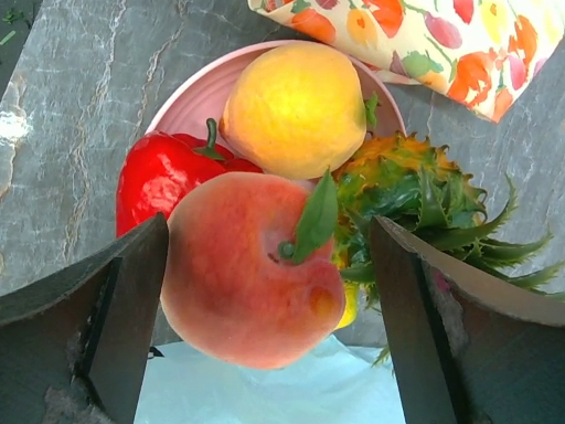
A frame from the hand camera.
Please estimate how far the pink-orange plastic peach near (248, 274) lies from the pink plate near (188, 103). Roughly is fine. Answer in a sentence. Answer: Going straight from the pink-orange plastic peach to the pink plate covers 6 inches.
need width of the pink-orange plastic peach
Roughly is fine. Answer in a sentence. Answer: From the image, the width of the pink-orange plastic peach is estimated at 2 inches.
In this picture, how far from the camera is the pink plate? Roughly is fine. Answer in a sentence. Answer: The depth of the pink plate is 10 inches.
